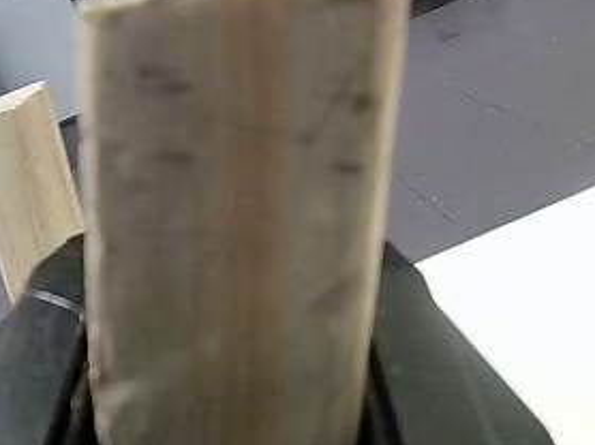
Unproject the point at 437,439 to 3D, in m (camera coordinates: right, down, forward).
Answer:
(0.012, 0.018, 0.057)

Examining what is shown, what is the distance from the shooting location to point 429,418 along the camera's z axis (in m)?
0.058

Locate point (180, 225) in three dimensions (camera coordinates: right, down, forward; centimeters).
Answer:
(-1.0, 0.0, 5.6)

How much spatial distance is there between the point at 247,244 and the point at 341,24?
0.067 ft

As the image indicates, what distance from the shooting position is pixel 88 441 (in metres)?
0.060

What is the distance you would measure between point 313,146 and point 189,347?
2.1 cm

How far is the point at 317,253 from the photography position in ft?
0.189

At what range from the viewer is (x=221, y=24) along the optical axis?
0.052 metres

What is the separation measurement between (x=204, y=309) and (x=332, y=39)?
0.085 feet

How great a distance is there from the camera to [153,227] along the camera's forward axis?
0.056 m

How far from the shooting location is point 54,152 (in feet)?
0.491

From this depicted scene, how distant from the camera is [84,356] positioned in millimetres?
62

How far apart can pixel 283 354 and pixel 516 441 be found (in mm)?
21

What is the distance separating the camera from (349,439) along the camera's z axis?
6.2cm

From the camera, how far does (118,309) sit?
57 millimetres

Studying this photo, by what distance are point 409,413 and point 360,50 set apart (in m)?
0.032

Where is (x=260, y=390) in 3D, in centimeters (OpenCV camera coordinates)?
(-0.3, 1.5, 5.9)
